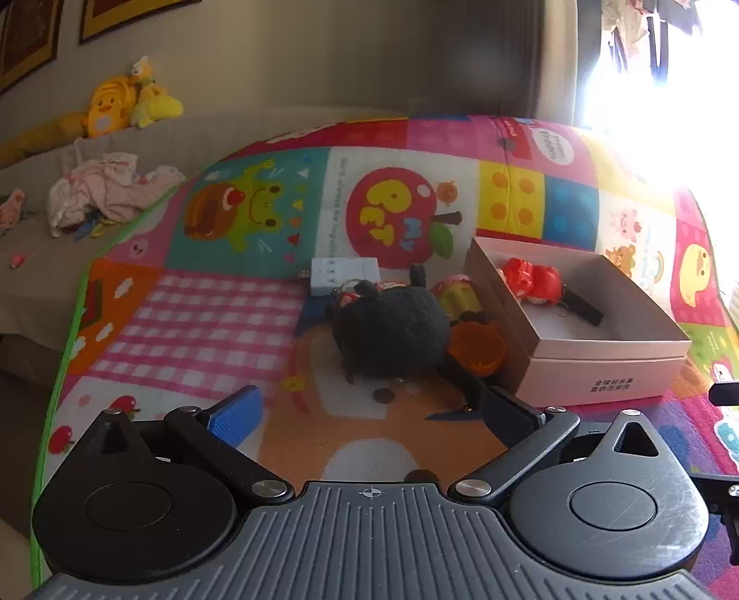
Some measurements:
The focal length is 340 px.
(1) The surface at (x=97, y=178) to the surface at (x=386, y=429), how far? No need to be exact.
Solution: about 42 in
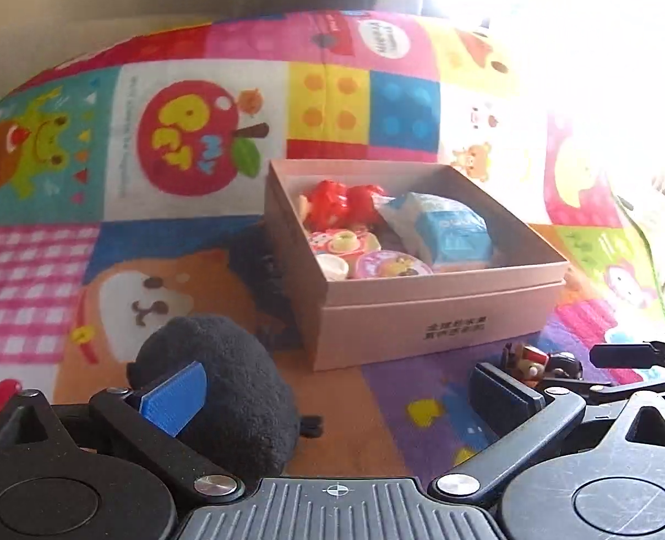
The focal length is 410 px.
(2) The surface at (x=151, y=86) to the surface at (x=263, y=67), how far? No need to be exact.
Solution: about 5 in
